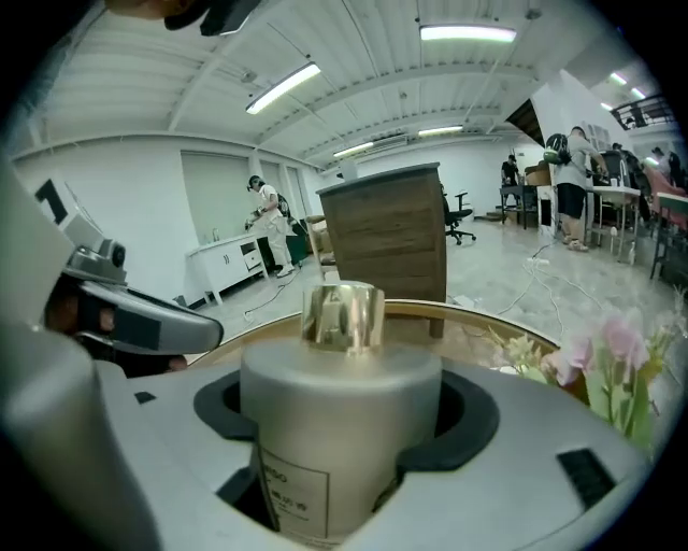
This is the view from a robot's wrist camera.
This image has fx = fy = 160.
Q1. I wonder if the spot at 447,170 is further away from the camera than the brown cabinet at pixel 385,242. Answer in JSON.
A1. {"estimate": true}

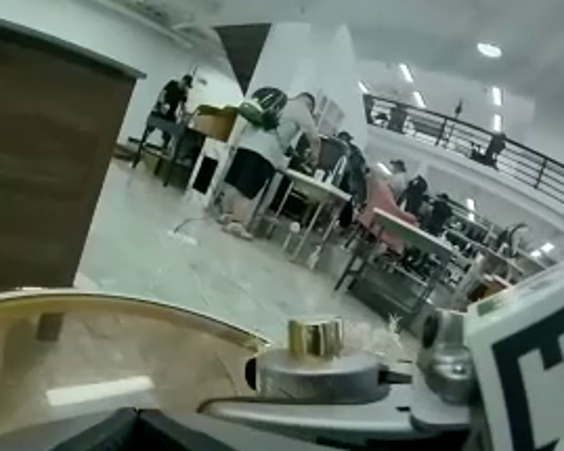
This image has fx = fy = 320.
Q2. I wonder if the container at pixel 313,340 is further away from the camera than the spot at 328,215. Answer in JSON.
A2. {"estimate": false}

